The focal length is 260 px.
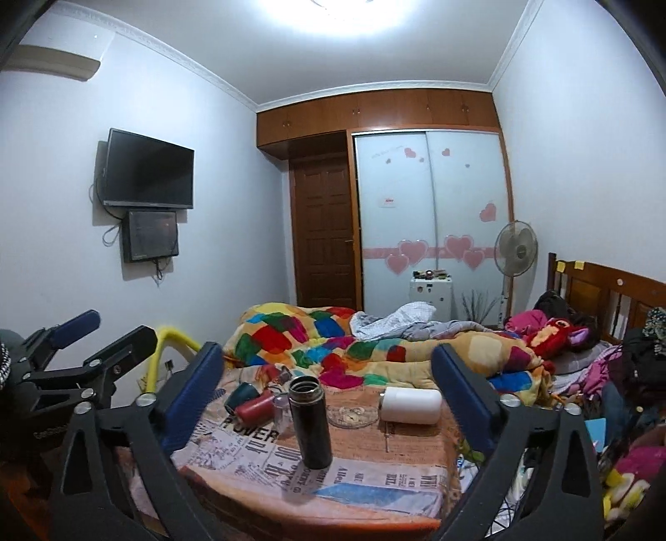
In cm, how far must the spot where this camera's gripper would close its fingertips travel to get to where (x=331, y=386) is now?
78.6

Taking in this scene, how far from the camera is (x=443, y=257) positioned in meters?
2.21

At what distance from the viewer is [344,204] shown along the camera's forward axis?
119.12 inches

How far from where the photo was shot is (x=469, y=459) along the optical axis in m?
0.37

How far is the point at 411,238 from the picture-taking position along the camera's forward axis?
228.9 cm

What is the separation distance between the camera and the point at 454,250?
2.17 meters

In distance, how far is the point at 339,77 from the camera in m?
1.94

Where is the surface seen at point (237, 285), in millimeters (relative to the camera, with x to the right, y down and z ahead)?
(-808, 92, 2272)

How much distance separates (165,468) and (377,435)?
22.08 inches

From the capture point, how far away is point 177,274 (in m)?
1.56

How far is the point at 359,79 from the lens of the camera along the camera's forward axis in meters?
1.98

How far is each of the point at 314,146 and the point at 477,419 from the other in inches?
118.80

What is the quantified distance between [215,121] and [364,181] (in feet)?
4.94

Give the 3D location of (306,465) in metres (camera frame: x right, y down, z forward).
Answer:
(-0.037, 0.379, 0.411)

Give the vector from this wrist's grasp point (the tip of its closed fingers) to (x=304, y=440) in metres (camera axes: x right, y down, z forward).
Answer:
(-0.039, 0.260, 0.264)

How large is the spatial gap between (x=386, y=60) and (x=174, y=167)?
1.93m

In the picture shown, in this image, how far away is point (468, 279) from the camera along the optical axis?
2153 mm

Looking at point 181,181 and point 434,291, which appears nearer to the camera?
point 181,181

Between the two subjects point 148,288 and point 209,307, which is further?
point 209,307

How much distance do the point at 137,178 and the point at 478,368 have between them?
73.20 inches

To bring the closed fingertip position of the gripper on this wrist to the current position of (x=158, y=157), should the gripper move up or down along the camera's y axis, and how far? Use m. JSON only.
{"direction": "up", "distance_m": 0.774}

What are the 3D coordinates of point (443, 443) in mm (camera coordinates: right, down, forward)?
(253, 361, 421)

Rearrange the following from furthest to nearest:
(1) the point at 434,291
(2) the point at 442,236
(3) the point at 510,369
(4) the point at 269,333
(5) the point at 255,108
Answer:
(5) the point at 255,108 → (2) the point at 442,236 → (1) the point at 434,291 → (4) the point at 269,333 → (3) the point at 510,369

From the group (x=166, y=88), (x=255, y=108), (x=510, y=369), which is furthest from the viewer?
(x=255, y=108)

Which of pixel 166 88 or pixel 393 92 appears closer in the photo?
pixel 166 88

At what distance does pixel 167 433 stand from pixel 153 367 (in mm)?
1577

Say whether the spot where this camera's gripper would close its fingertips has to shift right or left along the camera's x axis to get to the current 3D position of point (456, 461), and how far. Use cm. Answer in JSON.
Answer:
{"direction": "right", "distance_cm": 26.7}
